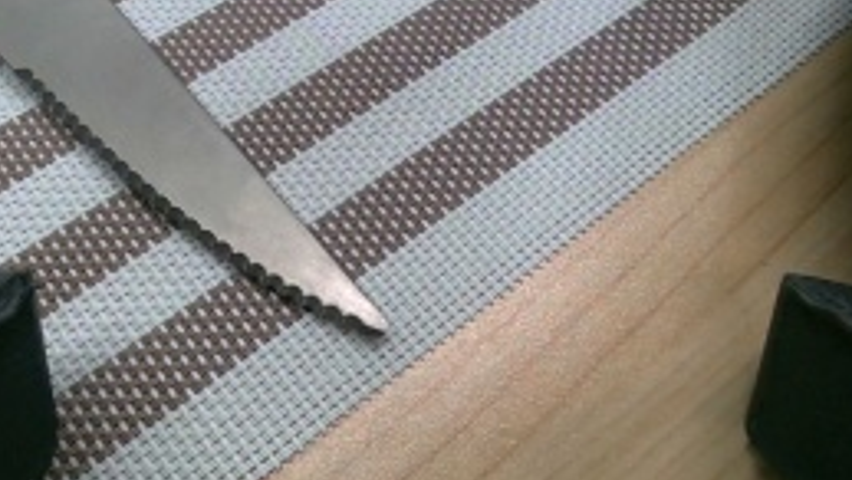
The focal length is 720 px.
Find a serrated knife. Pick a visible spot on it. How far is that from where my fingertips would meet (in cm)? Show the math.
Where the fingertips would meet: at (418, 321), depth ≈ 11.2 cm
Serrated knife: at (152, 126), depth ≈ 11.1 cm
Ahead = object depth − fingertip depth = 11.1 − 11.2 = -0.1 cm
Right of the fingertips ≈ -4.1 cm
Down from the fingertips ≈ -3.0 cm
Total distance = √(ahead² + right² + down²) = √((-0.1)² + (-4.1)² + (-3.0)²) = 5.1 cm
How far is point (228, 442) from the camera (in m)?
0.094
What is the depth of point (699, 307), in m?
0.103
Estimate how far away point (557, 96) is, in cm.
11.7
